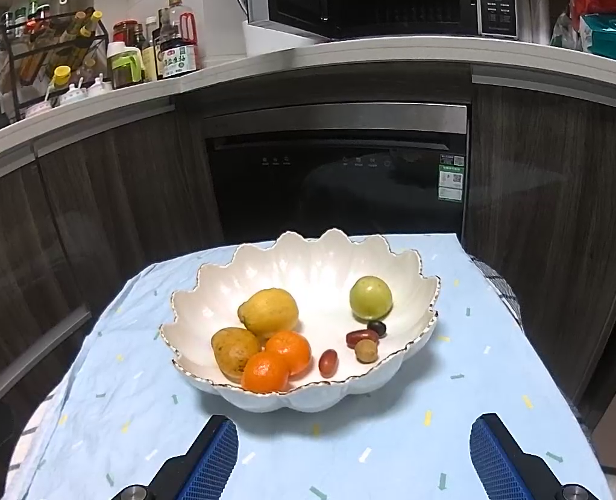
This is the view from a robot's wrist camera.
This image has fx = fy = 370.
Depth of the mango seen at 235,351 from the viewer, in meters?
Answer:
0.34 m
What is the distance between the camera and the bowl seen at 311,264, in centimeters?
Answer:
48 cm
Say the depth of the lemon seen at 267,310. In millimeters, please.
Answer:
373 mm
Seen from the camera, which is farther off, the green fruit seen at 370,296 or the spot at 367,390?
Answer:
the green fruit seen at 370,296
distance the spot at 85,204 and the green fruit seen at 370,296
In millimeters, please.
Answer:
587 mm
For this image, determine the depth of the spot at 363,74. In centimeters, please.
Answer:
60 cm
